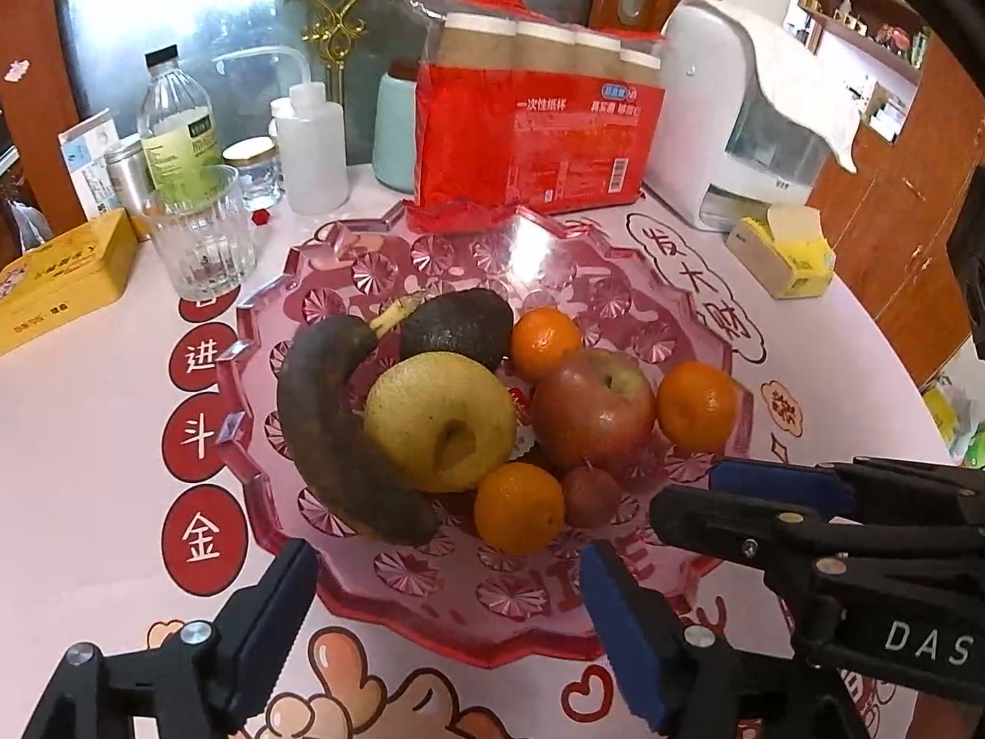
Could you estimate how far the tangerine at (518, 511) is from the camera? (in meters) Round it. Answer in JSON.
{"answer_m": 0.18}

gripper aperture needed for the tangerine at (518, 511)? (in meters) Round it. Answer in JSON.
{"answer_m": 0.04}

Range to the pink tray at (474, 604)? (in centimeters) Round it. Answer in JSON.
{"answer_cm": 15}

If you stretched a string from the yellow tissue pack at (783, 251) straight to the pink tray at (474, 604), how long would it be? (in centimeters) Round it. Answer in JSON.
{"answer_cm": 49}

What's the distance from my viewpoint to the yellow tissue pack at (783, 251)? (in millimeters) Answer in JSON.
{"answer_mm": 343}

